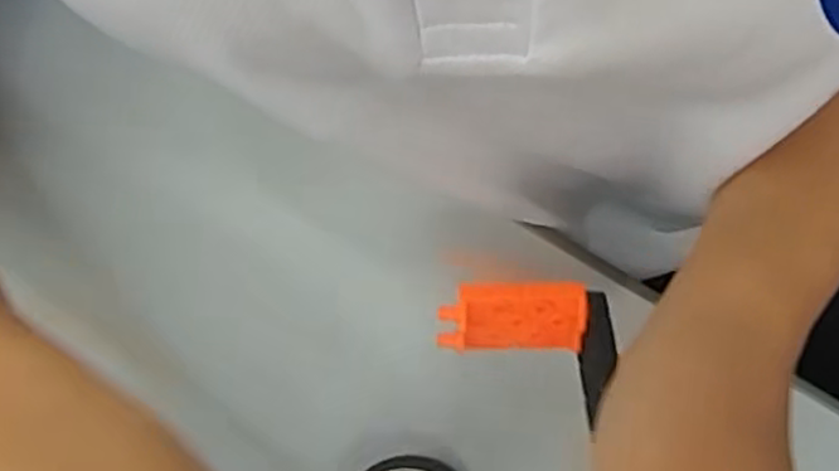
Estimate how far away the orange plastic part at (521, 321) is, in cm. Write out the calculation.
Edges: (437, 315), (587, 317)
True size ≈ 4.5 cm
Apparent size = √((587 − 437)² + (317 − 315)²) = 150 px
Focal length ≈ 850 px
Depth = focal length × true size ÷ apparent size = 850 × 4.5 ÷ 150 = 25.5 cm
